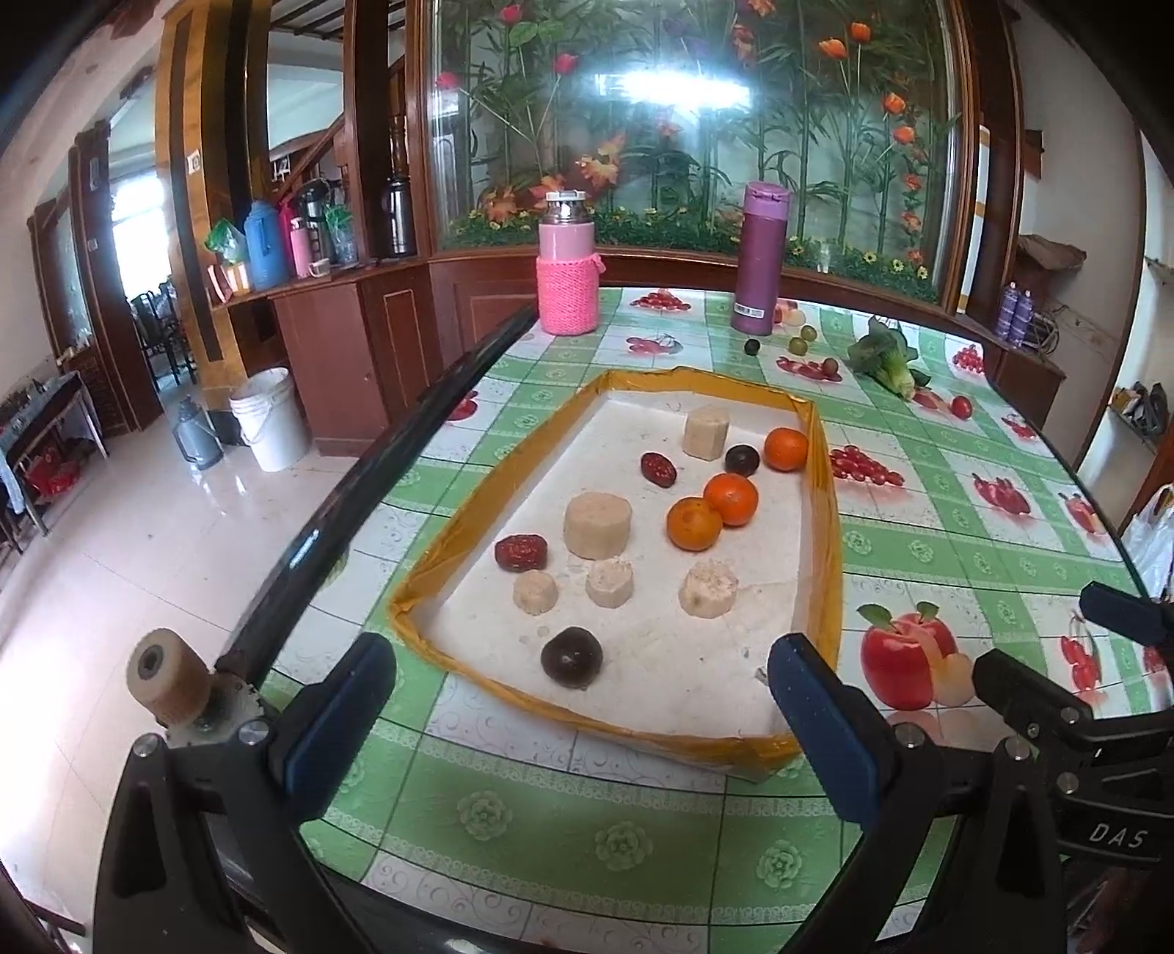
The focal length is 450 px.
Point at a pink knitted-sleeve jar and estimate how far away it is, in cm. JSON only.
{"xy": [569, 286], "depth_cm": 50.1}
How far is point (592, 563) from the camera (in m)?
0.258
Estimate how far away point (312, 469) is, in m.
1.629
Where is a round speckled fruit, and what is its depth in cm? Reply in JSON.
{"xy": [572, 657], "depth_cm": 18.8}
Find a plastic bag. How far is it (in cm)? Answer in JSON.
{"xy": [234, 246], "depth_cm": 113.7}
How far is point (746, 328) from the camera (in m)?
0.574
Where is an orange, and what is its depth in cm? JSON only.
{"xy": [731, 494], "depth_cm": 26.5}
